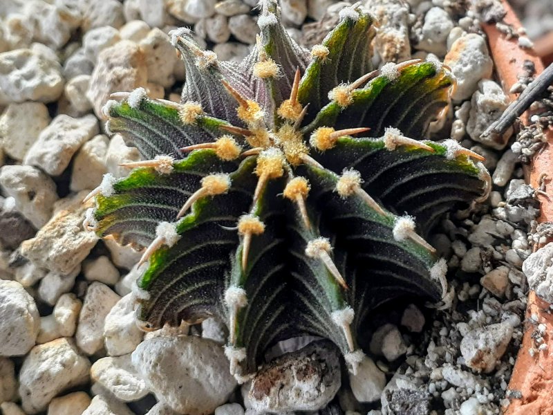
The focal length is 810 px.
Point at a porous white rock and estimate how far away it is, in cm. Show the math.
Pixel: (62, 238)
Opposite edges: (43, 267), (86, 191)
Apparent span = √((86 − 43)² + (267 − 191)²) = 87 px
Physical span ≈ 1.1 cm
Distance = focal length × physical span ÷ apparent span = 810 × 1.1 ÷ 87 = 10.2 cm
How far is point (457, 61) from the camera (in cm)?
10.1
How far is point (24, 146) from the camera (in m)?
0.11
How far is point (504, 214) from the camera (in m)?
0.09
